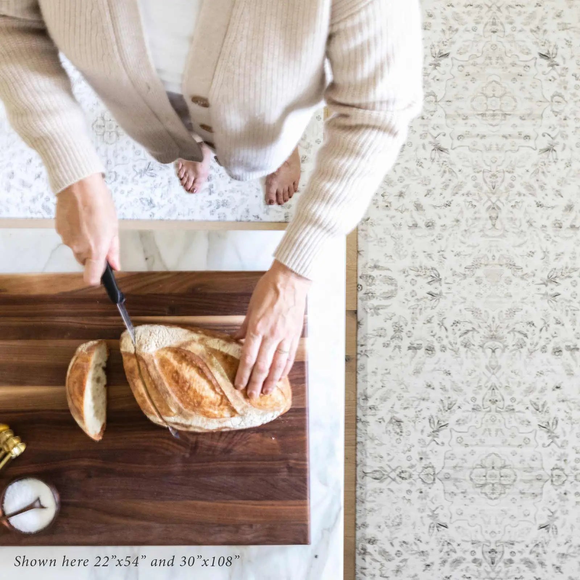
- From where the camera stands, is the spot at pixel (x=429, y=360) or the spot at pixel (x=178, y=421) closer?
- the spot at pixel (x=178, y=421)
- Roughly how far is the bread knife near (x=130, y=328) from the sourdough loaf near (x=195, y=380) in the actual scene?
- 12.1 cm
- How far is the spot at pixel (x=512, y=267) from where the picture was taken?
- 143.3 cm
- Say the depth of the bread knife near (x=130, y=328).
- 106.6 cm
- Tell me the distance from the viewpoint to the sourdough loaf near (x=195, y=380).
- 103.9 cm
